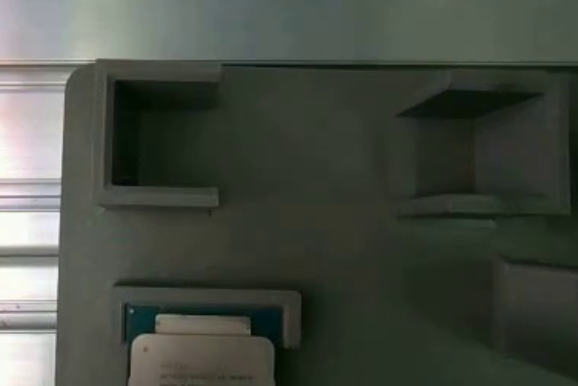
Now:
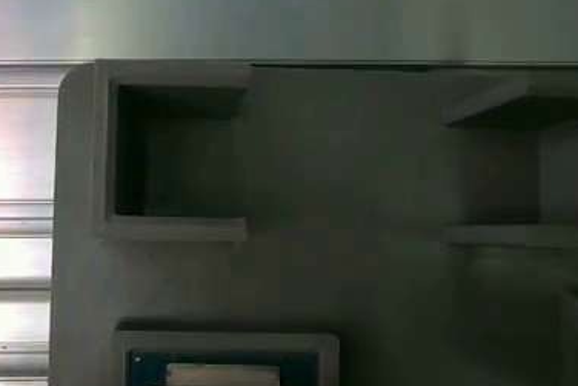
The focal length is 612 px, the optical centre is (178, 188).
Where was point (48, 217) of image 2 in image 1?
[56, 195]
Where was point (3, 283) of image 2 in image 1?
[18, 251]
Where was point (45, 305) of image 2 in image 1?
[53, 269]
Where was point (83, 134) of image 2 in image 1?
[86, 123]
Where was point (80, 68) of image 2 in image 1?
[83, 67]
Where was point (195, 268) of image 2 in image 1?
[181, 236]
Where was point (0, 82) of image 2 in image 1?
[15, 79]
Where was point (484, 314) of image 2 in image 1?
[427, 276]
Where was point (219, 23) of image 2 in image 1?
[201, 29]
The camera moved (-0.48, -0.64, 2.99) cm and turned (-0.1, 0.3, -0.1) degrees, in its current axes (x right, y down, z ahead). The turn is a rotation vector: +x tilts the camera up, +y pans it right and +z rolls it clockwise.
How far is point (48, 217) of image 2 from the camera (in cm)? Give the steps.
In image 1: (56, 195)
Lens distortion: small
Without the rotation = (56, 195) rotated by (0.1, -0.3, 0.1) degrees = (53, 194)
Parallax in y = 194 - 217 = -23 px
Pixels from centre = 194 - 188 = 6 px
Depth = (focal length × move down - pixels from centre × move ahead) / parallax = (612 × (-0.64) - 6 × 2.99) / (-23) = (-391.68 - 17.94) / (-23) = -409.62 / (-23) = 17.8 cm
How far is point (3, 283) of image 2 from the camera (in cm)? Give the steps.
In image 1: (18, 251)
Lens distortion: small
Without the rotation = (18, 251) rotated by (0.1, -0.3, 0.1) degrees = (14, 250)
Parallax in y = 250 - 283 = -33 px
Pixels from centre = 250 - 188 = 62 px
Depth = (focal length × move down - pixels from centre × move ahead) / parallax = (612 × (-0.64) - 62 × 2.99) / (-33) = (-391.68 - 185.38) / (-33) = -577.06 / (-33) = 17.5 cm
